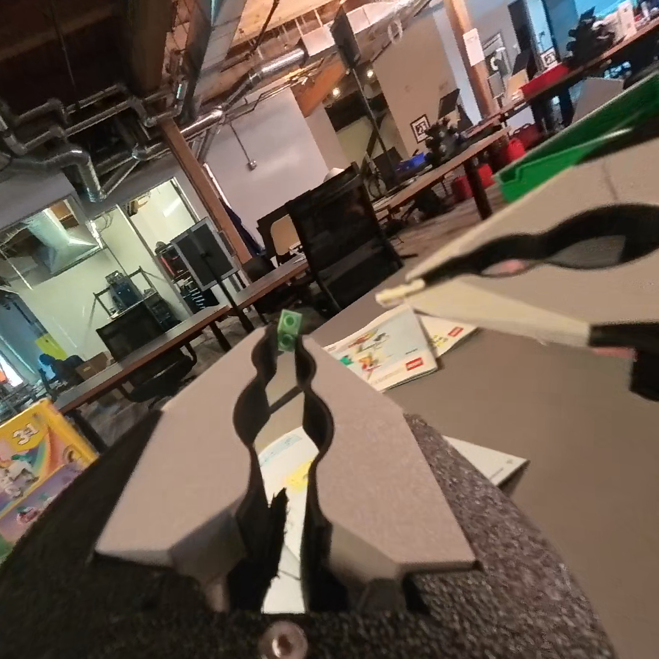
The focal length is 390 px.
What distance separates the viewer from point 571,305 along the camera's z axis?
0.437ft

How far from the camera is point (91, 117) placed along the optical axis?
4107mm

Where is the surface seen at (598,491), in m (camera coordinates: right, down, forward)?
(0.117, 0.074, 0.181)

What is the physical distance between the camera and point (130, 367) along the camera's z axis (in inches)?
78.85

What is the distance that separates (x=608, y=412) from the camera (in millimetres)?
221

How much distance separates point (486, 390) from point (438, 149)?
3.413m

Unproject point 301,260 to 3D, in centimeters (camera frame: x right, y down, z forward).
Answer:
(-21.8, -43.3, 265.9)

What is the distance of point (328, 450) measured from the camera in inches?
3.23

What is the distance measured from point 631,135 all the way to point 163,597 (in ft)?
0.600

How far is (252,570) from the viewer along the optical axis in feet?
0.641

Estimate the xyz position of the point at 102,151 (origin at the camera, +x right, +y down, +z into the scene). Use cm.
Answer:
(-297.1, -224.8, 495.9)

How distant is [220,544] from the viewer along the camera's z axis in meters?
0.061

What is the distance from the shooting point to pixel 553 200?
150 millimetres

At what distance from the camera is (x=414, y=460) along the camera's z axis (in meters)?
0.082
